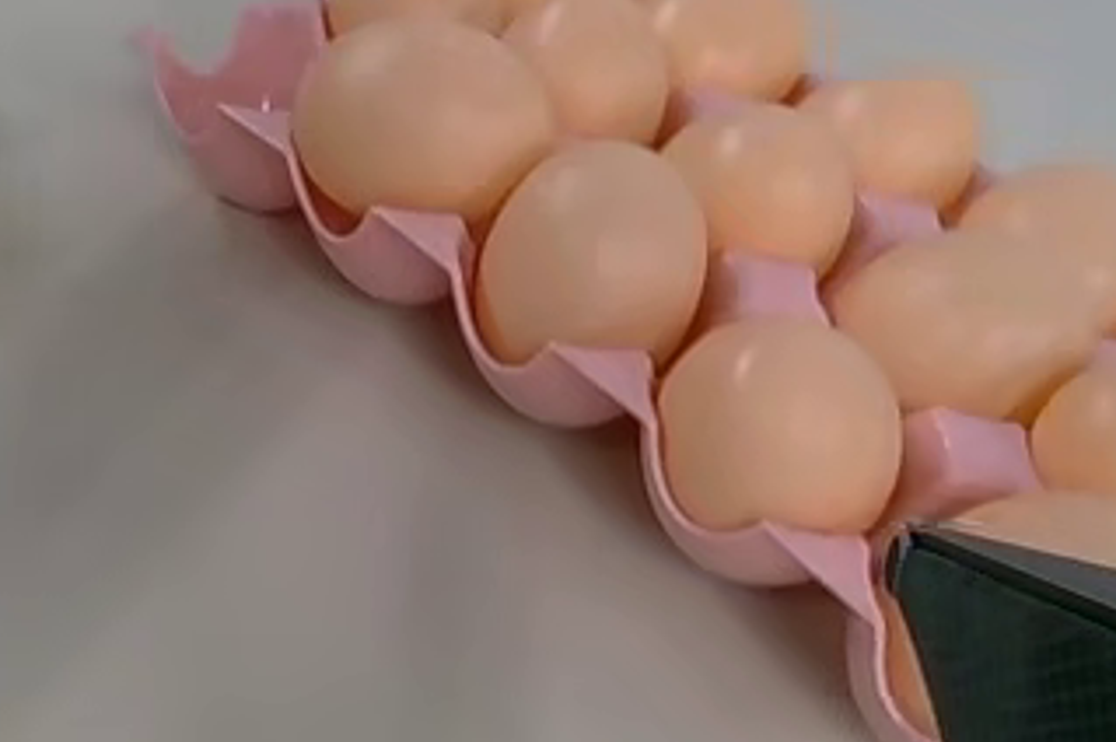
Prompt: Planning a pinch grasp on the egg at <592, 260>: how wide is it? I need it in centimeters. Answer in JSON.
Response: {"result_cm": 4.0}

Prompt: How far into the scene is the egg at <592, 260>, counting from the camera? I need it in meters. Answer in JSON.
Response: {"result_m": 0.243}

